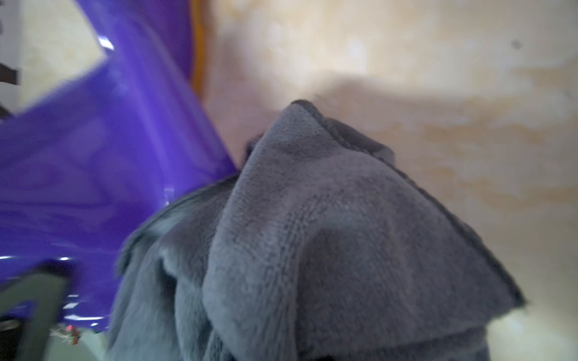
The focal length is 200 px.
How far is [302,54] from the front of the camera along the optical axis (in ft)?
0.49

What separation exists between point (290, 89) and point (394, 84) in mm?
70

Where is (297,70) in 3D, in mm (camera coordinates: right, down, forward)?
(11, -72, 151)

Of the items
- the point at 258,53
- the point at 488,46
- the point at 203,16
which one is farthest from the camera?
the point at 203,16

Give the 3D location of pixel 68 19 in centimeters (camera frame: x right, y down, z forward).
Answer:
(-31.6, -21.4, 29.7)

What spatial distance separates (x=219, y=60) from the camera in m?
0.18

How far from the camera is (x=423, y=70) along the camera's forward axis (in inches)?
4.69

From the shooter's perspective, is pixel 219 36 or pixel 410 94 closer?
pixel 410 94

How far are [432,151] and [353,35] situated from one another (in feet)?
0.28

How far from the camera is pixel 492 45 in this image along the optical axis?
4.19 inches

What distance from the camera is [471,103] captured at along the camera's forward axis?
11.1 cm

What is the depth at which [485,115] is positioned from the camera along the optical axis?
0.11m

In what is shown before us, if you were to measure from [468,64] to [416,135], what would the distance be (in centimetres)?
4.2

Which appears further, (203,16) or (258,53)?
(203,16)

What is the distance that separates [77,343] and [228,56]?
47.4 cm

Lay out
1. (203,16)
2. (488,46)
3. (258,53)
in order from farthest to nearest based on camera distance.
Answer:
(203,16) > (258,53) > (488,46)

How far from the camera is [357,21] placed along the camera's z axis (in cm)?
13.3

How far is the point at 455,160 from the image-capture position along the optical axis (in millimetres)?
115

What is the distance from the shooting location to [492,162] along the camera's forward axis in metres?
0.11

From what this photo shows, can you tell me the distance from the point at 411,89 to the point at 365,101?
0.087ft

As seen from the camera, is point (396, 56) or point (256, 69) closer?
point (396, 56)

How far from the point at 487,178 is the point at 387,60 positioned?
8.4cm

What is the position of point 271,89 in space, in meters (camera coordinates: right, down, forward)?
(-0.009, -0.063, 0.160)
